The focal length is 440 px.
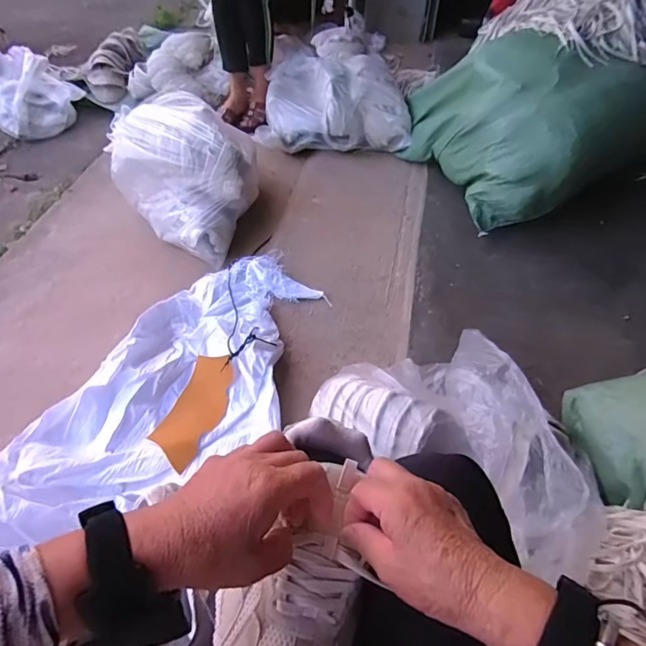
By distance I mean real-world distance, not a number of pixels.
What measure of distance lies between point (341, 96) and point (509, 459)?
1260 millimetres

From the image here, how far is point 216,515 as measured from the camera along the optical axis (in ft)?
0.89

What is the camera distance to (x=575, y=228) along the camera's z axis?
1239mm

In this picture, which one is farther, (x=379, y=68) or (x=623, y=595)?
(x=379, y=68)

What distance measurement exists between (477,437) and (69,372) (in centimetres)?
89.9

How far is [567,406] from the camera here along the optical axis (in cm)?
79.1

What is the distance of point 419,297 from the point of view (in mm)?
1098

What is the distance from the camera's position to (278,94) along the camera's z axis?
1573 mm

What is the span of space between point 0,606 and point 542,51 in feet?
4.50

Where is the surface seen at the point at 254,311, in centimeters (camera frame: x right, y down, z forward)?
(-16.1, -2.7, 102.2)

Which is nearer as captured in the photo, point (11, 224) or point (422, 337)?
point (422, 337)

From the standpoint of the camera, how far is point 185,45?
185.3cm

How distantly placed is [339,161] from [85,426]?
112.9 centimetres

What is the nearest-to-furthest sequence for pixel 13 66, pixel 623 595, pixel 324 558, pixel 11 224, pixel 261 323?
1. pixel 324 558
2. pixel 623 595
3. pixel 261 323
4. pixel 11 224
5. pixel 13 66

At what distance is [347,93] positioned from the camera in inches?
57.08

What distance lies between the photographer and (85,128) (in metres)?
1.87

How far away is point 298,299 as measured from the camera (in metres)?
1.10

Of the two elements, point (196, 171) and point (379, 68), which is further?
point (379, 68)

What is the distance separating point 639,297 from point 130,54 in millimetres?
2451

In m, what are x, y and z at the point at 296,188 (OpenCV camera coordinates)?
(-0.089, -0.448, 1.453)

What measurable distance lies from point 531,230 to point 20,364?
1357 mm

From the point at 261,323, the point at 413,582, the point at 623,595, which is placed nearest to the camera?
the point at 413,582

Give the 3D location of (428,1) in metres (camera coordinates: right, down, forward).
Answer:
(0.500, -1.517, 2.055)
